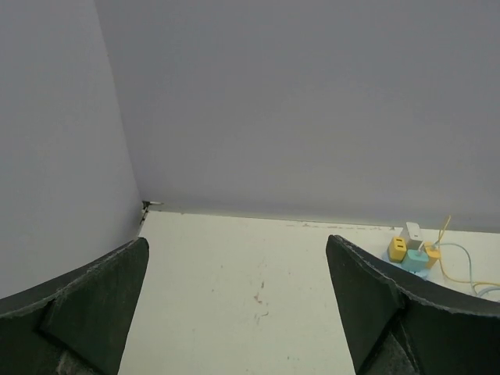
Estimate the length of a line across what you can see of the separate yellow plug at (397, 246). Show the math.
Actual span ≈ 5.7 cm
Opposite edges: (397, 237), (397, 262)
Span in the image = 262 - 237 = 25 px
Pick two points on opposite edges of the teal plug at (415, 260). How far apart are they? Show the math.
Actual span ≈ 4.7 cm
Opposite edges: (405, 256), (425, 265)
Span in the image = √((425 - 405)² + (265 - 256)²) = 22 px
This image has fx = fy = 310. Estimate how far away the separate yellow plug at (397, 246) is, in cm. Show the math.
Depth = focal length × actual span / span in the image = 310 × 5.7 / 25 = 70.7 cm
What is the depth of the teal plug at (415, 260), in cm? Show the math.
Depth = focal length × actual span / span in the image = 310 × 4.7 / 22 = 66.2 cm
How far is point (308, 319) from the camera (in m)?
0.61
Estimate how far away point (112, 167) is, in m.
0.66
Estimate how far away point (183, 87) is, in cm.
63.3
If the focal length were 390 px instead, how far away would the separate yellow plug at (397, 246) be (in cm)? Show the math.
Depth = focal length × actual span / span in the image = 390 × 5.7 / 25 = 88.9 cm
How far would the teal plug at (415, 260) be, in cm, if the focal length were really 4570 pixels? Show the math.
Depth = focal length × actual span / span in the image = 4570 × 4.7 / 22 = 976.3 cm
